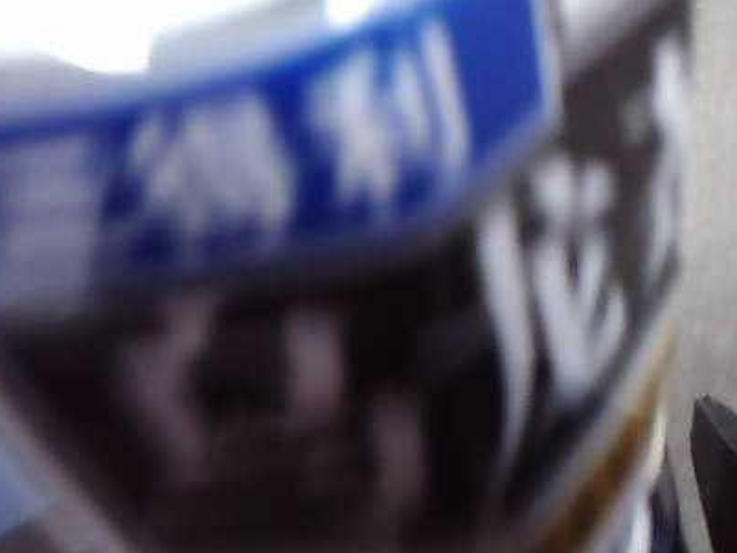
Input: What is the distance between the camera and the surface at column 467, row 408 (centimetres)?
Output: That's 13.8 cm.
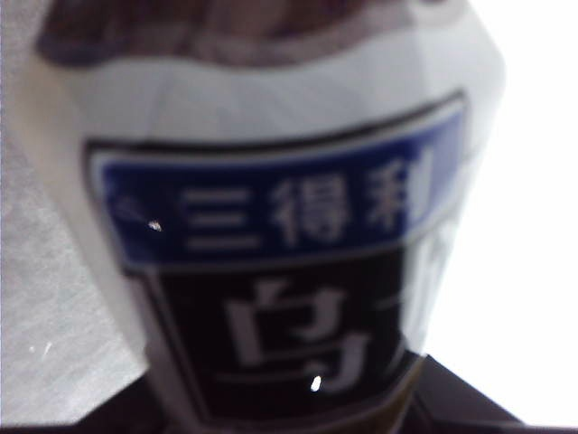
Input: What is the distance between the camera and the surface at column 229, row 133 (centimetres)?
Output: That's 14.4 cm.
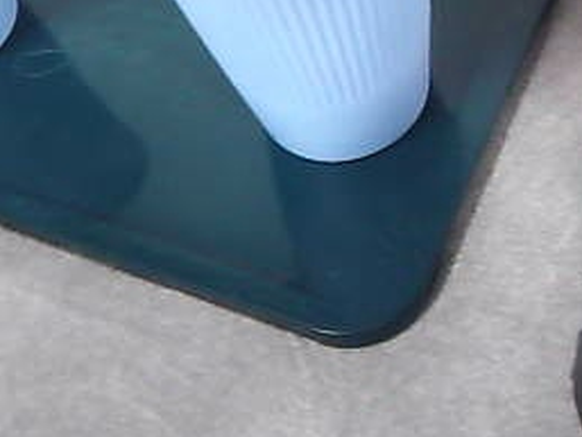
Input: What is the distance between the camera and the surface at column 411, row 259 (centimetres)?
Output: That's 29.4 cm.
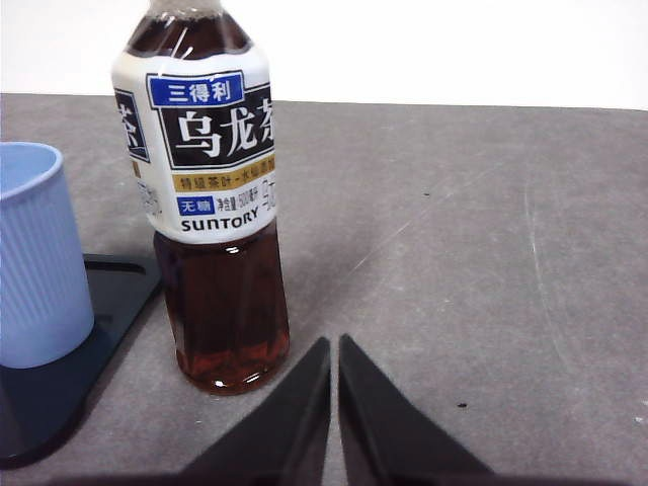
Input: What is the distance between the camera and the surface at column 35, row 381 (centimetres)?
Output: That's 24.4 cm.
